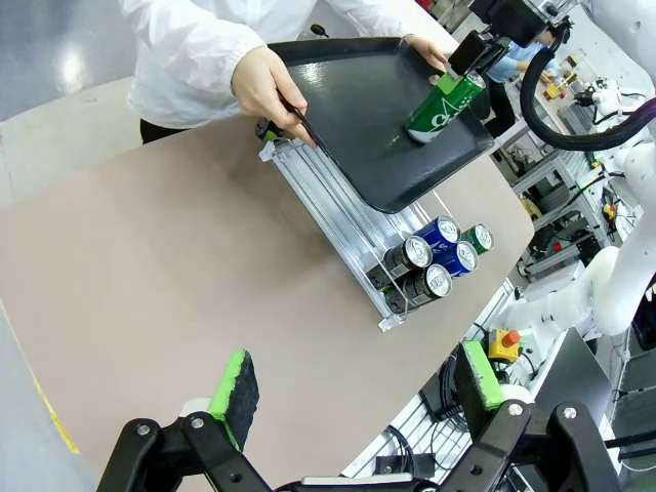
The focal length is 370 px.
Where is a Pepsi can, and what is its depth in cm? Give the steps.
Location: (458, 260)
Edges: (450, 249), (465, 274)
Size in pixels = √((465 − 450)² + (274 − 249)²) = 29 px
True size ≈ 4.7 cm
Depth = focal length × true size / size in pixels = 370 × 4.7 / 29 = 60.0 cm
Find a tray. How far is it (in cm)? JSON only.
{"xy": [363, 84], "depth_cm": 55.5}
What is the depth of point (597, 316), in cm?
71.4
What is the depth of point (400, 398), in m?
0.582
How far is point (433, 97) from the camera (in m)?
0.475
